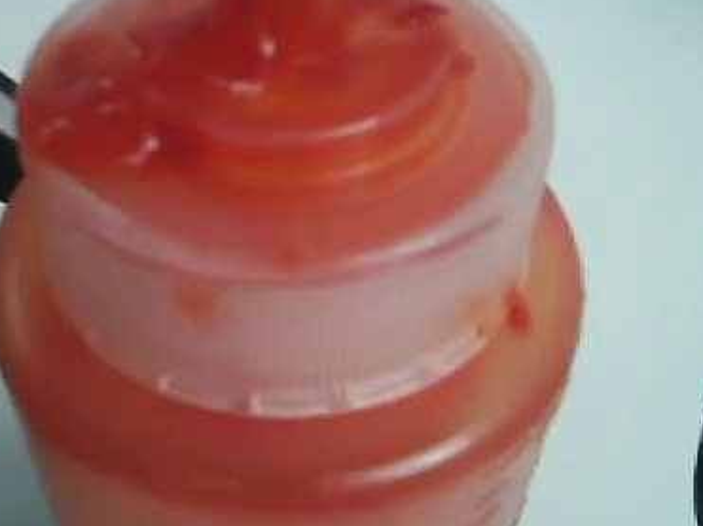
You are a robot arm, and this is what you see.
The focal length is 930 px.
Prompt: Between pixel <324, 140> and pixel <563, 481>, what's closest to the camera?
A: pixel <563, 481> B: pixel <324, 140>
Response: B

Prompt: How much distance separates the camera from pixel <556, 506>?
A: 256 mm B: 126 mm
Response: A

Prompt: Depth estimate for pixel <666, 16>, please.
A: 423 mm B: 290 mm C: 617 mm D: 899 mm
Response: A

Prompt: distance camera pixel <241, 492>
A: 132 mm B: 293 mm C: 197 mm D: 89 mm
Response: D

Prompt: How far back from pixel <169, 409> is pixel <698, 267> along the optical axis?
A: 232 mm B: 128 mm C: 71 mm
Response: A

